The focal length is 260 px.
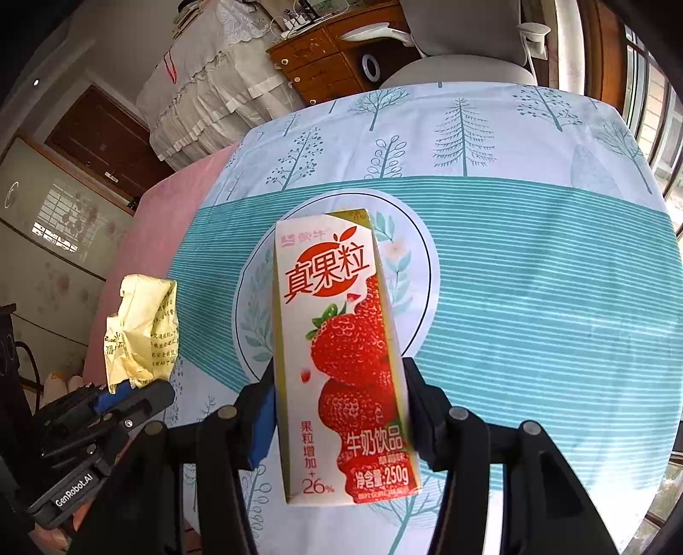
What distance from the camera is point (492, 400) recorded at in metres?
0.131

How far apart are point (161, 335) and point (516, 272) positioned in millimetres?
235

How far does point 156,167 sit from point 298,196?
3453 mm

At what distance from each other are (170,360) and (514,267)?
0.764 feet

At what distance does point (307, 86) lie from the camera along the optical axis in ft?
3.363

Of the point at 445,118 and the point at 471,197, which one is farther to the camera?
the point at 445,118

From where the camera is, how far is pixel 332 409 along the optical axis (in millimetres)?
90

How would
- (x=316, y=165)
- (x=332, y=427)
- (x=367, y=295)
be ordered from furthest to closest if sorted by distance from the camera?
(x=316, y=165) > (x=367, y=295) > (x=332, y=427)

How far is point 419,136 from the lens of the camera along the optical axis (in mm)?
233

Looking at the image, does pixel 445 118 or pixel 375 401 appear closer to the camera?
pixel 375 401

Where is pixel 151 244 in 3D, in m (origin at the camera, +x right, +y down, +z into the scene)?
(-0.818, -0.206, 0.885)

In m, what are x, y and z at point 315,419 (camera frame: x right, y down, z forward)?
(-0.010, 0.047, 0.089)

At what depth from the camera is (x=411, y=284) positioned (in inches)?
7.21

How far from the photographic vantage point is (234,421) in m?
0.071

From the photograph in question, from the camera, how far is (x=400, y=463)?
7.8 cm

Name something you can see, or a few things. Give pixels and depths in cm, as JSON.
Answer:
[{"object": "strawberry milk carton", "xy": [341, 362], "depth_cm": 9.8}]

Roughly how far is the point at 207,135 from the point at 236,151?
1.396m

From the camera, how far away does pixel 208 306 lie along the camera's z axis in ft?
0.933
